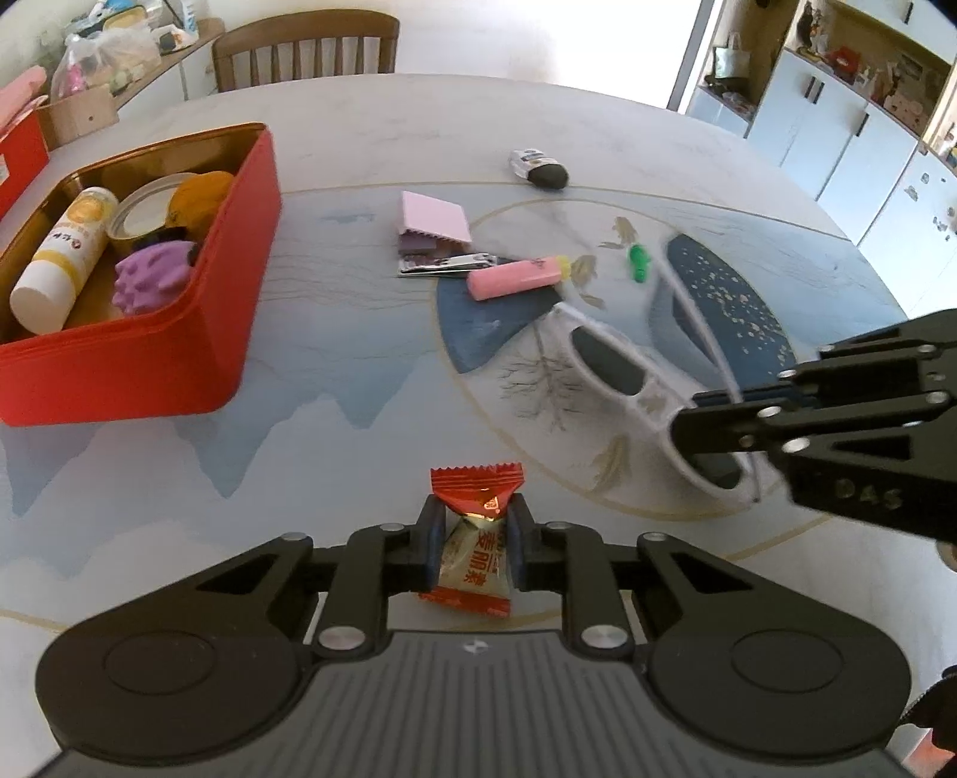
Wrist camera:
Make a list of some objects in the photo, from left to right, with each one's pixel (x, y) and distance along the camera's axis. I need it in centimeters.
- purple toy: [150, 278], 15.7 cm
- red box: [187, 356], 15.1 cm
- silver nail clipper: [458, 264], 24.4 cm
- pink lighter: [503, 279], 23.2 cm
- green plastic object: [639, 260], 26.8 cm

